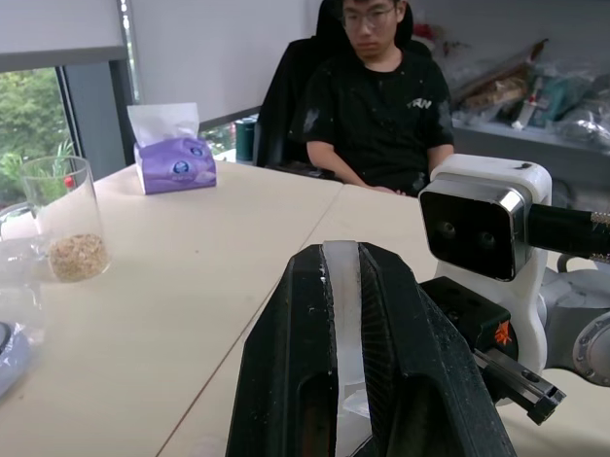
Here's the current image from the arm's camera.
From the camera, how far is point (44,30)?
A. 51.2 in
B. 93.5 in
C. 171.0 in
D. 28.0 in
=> D.
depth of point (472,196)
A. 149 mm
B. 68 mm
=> A.
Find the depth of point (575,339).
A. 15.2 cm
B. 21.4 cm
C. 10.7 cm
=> B.
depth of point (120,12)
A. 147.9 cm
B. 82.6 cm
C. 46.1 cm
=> B.
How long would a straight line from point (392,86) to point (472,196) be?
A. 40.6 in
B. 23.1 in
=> A.
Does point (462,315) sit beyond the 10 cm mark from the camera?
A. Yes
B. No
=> A.
